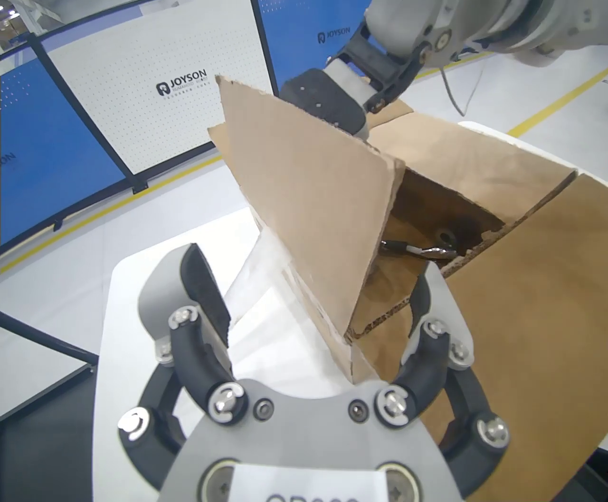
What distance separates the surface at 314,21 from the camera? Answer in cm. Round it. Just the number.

191

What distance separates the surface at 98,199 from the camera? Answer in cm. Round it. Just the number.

186

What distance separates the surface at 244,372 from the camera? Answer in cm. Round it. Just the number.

30

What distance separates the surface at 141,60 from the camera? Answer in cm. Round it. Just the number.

150

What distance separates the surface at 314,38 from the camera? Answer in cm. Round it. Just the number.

200

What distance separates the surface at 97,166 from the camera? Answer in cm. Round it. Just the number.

171

